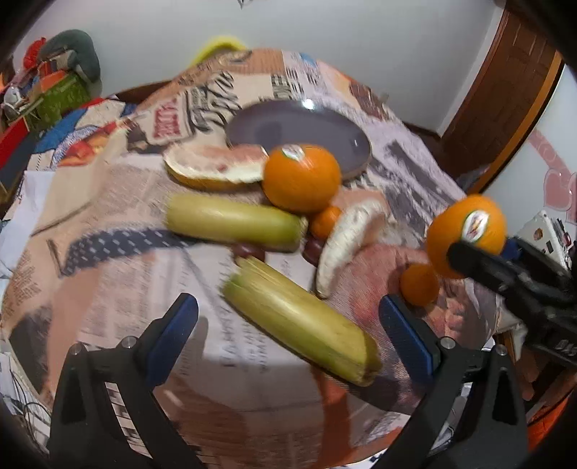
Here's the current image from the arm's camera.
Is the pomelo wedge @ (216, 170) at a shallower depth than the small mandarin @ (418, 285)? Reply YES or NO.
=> NO
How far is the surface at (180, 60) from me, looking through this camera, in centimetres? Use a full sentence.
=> The surface at (180, 60) sits 94.7 centimetres from the camera.
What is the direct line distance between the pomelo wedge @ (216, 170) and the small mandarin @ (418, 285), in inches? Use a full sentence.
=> Measured in 3D, the distance from the pomelo wedge @ (216, 170) to the small mandarin @ (418, 285) is 8.2 inches.
